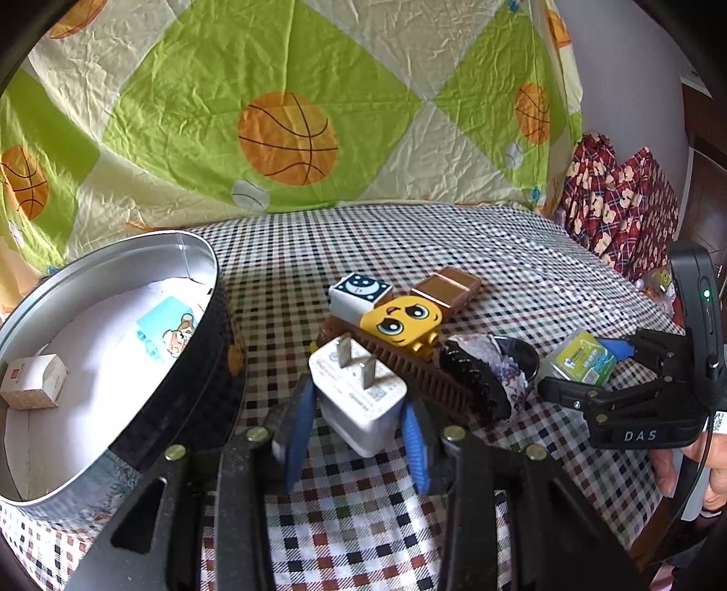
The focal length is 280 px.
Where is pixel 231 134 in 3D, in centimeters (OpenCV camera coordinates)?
(-18.1, -25.7, 31.8)

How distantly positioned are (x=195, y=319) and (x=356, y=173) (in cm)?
36.8

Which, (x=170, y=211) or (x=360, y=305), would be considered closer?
(x=360, y=305)

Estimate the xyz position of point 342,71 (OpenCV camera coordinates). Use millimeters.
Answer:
(-20, -365, 307)

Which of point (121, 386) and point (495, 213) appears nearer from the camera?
point (121, 386)

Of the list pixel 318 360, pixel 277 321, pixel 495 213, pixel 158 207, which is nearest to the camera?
pixel 318 360

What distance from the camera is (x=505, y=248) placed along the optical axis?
38.1cm

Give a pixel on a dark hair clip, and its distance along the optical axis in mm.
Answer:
(477, 382), 150 mm

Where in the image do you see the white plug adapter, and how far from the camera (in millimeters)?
(359,391), 95 millimeters

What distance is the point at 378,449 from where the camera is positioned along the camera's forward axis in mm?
109

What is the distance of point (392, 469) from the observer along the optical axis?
0.425 feet

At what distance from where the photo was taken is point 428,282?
249 mm

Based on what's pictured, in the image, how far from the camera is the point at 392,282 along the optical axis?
279 millimetres

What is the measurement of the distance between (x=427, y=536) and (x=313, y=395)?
8.9cm

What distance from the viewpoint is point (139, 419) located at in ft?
0.235

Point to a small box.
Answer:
(34, 382)

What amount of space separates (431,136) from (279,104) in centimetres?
27.2

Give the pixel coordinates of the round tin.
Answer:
(114, 346)

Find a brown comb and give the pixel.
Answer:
(409,368)

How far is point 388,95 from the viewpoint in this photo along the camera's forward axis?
1.159 ft

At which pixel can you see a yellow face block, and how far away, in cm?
(402, 323), 18.0 cm

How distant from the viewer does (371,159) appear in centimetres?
42.2

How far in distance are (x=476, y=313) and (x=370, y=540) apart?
0.208 m
